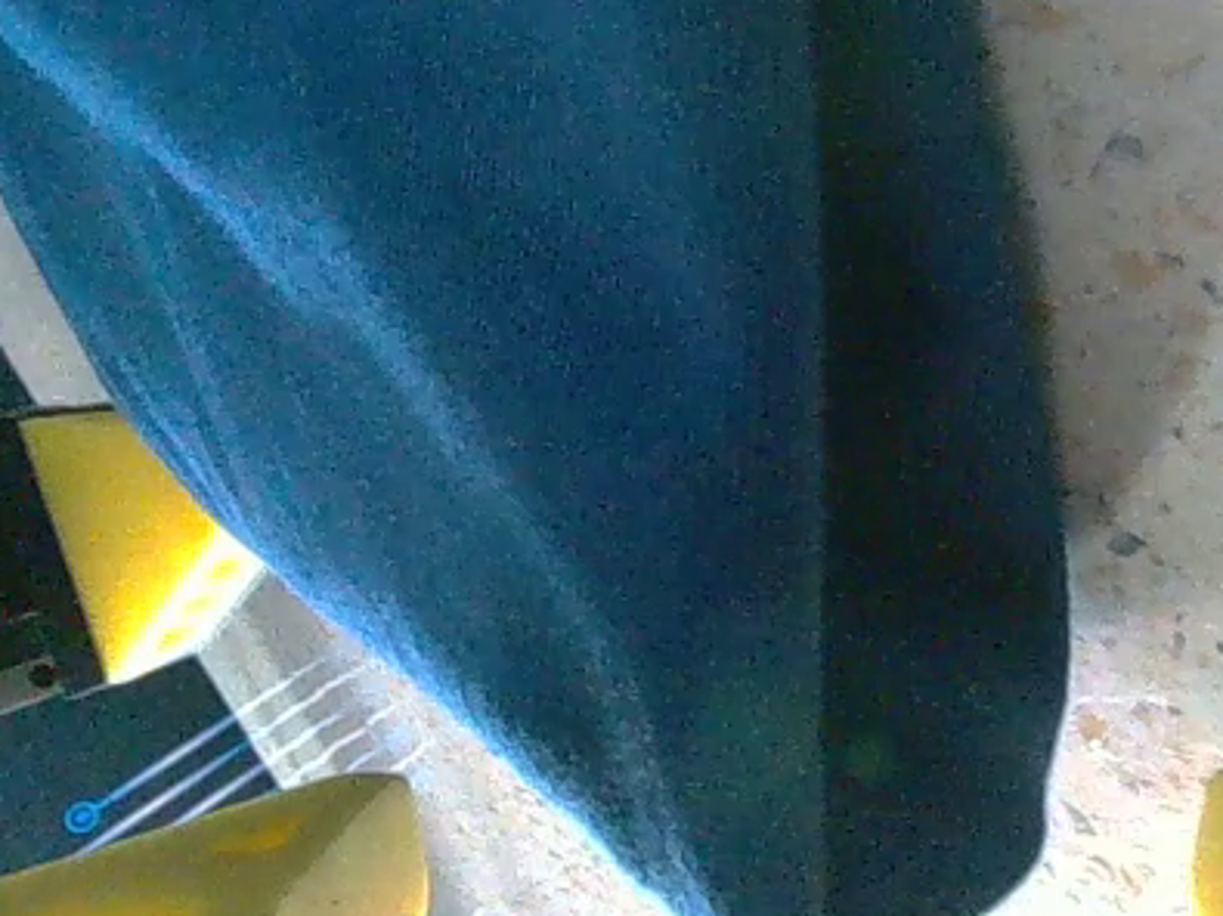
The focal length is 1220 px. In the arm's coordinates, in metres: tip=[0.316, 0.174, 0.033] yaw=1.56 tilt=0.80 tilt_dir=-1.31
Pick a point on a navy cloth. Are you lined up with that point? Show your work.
Navy cloth: pixel (450, 35)
Where the gripper would land, going straight down: (996, 656)
Error right in the image ≈ -0.037 m
Error up in the image ≈ 0.053 m
Image right, in the arm's axes = (cos(yaw), sin(yaw)) = (cos(1.56), sin(1.56)) = (0.011, 1.000)
Image up, in the arm's axes = (-sin(yaw), cos(yaw)) = (-1.000, 0.011)
Move = error right × image right + error up × image up = -0.037 × (0.011, 1.000) + 0.053 × (-1.000, 0.011) = (-0.053, -0.036) m
New position = tip + move = (0.316, 0.174) + (-0.053, -0.036) = (0.263, 0.138) m
Length of the move = √((-0.053)² + (-0.036)²) = 0.064 m
Lined up (within 0.02 m)? 0.064 ≥ 0.02, so no
